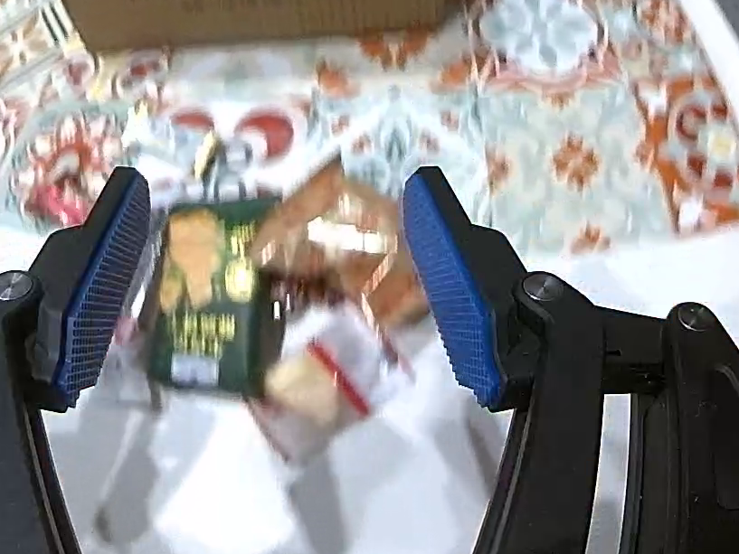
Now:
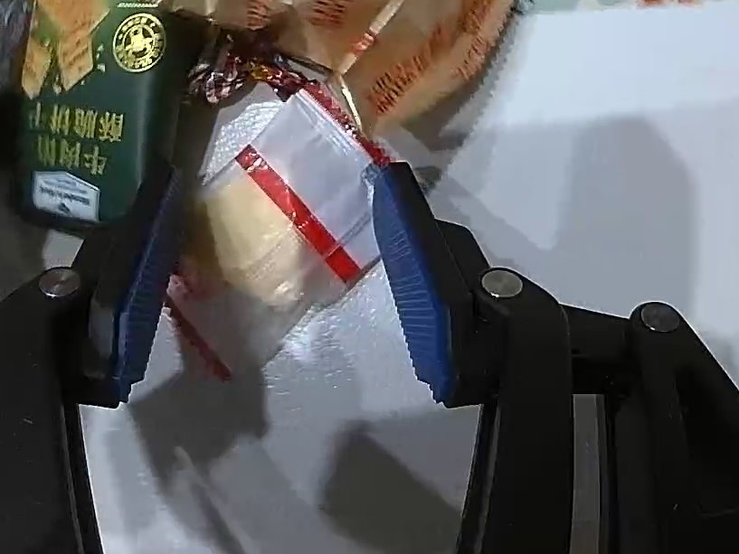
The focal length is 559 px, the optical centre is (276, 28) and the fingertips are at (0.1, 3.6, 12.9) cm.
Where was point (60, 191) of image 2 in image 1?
[190, 366]
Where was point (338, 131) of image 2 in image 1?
[362, 325]
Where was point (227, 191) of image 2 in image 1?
[298, 360]
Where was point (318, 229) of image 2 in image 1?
[350, 383]
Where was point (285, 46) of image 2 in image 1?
[329, 284]
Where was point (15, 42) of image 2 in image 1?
[153, 272]
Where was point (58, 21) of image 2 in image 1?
[185, 264]
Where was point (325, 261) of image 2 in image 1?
[354, 401]
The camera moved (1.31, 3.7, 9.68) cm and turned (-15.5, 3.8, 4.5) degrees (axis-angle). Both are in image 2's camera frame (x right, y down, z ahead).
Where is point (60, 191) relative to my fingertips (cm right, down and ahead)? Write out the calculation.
In image 1: (190, 366)
Lens distortion: noticeable, but triangulation still works here
With the camera's turn undone = (190, 366) rotated by (15.5, -3.8, -4.5) degrees = (182, 193)
Shift in x = 182 - 60 = 122 px
Pixels from centre = 182 - 276 = -94 px
Depth = (focal length * move right - pixels from centre * move ahead) / shift = (559 * 1.31 - (-94) * 9.68) / 122 = (732.29 - (-909.92)) / 122 = 1642.21 / 122 = 13.5 cm
Right of the camera: about -5.7 cm
Down from the camera: about 4.3 cm
Offset = (right, down, depth) - fingertips = (-5.7, 4.3, 13.5) - (0.1, 3.6, 12.9) = (-5.8, 0.7, 0.6) cm
Would the fingertips close on that exact spot? no
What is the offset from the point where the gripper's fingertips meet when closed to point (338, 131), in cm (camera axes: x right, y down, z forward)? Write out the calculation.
In image 1: (362, 325)
Lens distortion: too large to triangulate
Estimated depth: about 13.0 cm
Right of the camera = (x - centre x) * depth / focal length = (338 - 276) * 13.0 / 559 = 1.4 cm
Down from the camera = (y - centre y) * depth / focal length = (131 - 28) * 13.0 / 559 = 2.4 cm
Offset = (right, down, depth) - fingertips = (1.4, 2.4, 13.0) - (0.1, 3.6, 12.9) = (1.3, -1.2, 0.1) cm
Would the fingertips close on that exact spot? maybe
